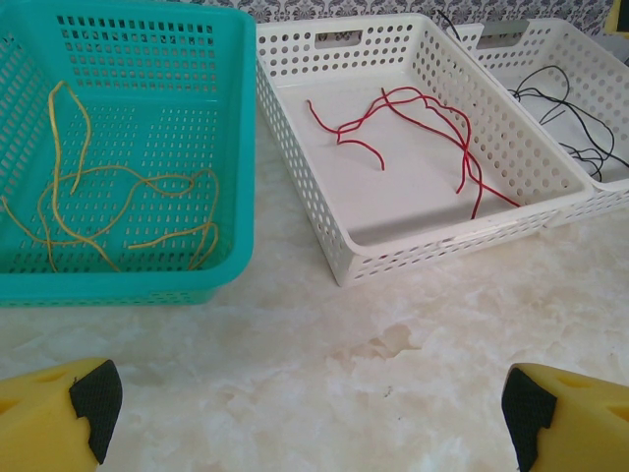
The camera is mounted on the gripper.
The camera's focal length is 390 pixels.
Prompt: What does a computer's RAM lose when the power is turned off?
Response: The data stored in it

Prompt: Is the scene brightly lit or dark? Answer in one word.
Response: Bright

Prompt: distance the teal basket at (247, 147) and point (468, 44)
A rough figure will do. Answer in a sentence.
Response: The direct distance between the teal basket at (247, 147) and point (468, 44) works out to 40 centimeters.

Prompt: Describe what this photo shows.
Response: Three plastic baskets, one teal and two white, sit on a pale marble-patterned surface. The teal one holds yellow cords, and the white ones hold red and black cords. Yellow and black gripper parts show at the lower corners.

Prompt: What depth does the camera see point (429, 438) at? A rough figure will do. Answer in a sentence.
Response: Point (429, 438) lies at roughly 30 centimeters from the camera.

